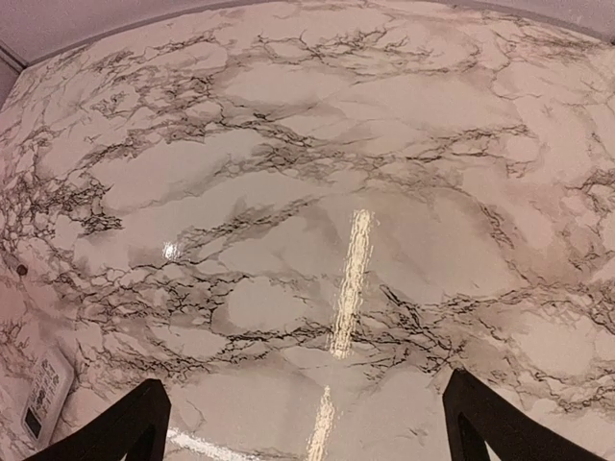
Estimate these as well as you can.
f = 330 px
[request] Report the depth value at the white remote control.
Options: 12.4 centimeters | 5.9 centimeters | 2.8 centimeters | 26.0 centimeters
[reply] 26.0 centimeters
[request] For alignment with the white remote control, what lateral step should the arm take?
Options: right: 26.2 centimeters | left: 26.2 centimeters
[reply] left: 26.2 centimeters
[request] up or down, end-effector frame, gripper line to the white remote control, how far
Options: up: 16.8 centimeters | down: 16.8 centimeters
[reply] down: 16.8 centimeters
